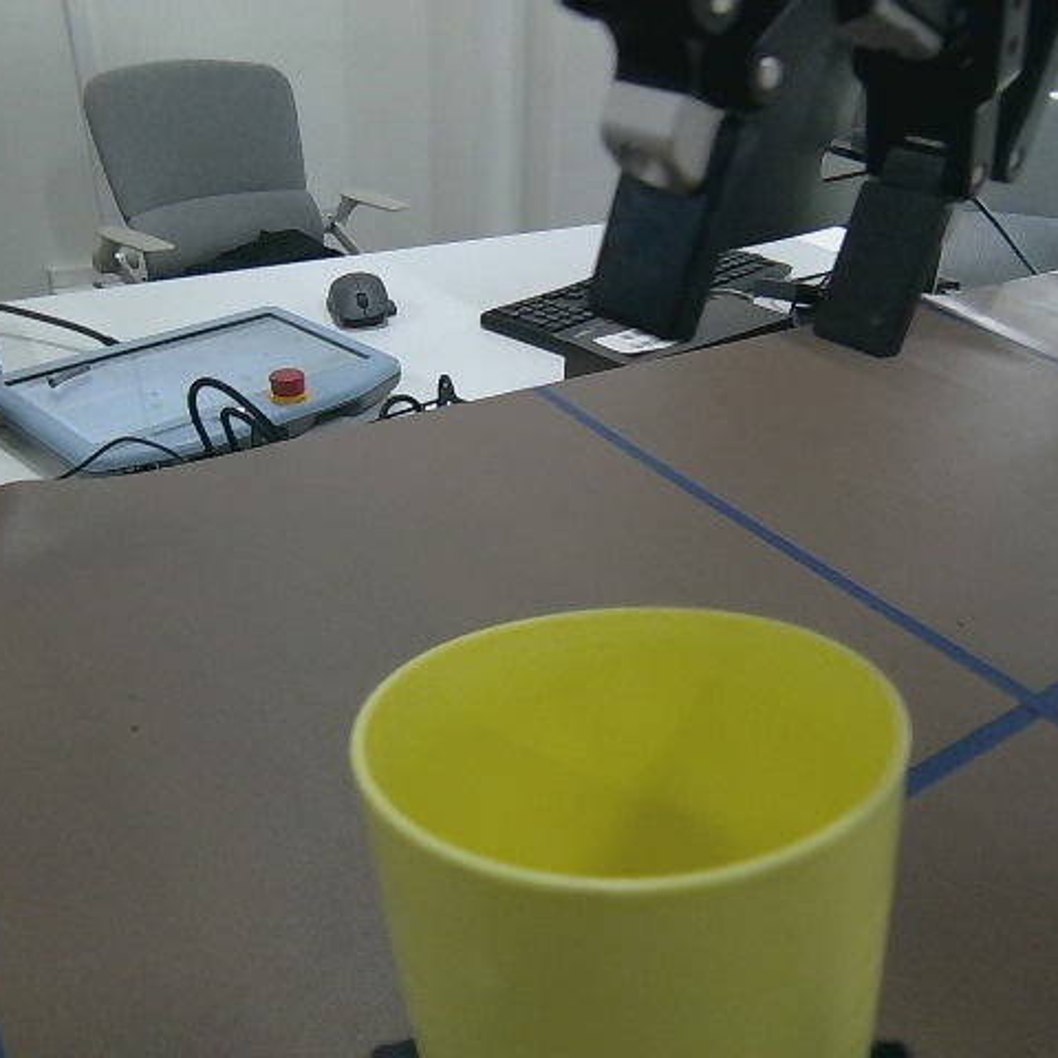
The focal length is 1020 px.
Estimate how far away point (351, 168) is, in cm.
239.3
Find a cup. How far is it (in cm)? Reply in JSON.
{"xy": [635, 810], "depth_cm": 16.6}
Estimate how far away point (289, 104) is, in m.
2.006
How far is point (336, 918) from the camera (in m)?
0.331
